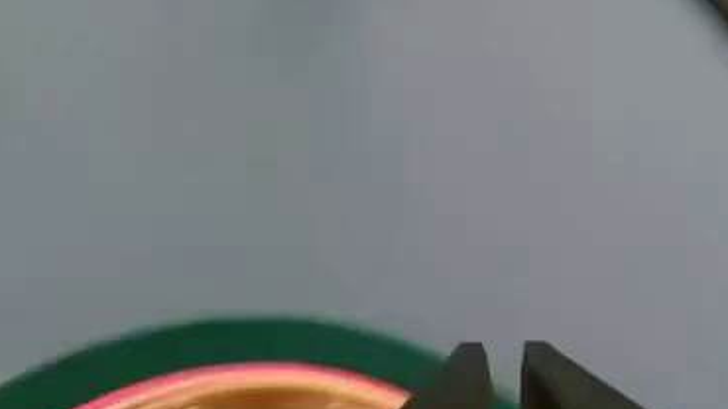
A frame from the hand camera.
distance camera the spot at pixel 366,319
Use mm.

Roughly 277 millimetres.

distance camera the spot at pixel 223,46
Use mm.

Roughly 415 millimetres.

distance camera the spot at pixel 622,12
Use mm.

Roughly 510 millimetres.

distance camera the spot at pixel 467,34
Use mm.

Roughly 458 millimetres.

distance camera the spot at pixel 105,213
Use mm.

Roughly 308 millimetres.

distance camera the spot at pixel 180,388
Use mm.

Roughly 204 millimetres.

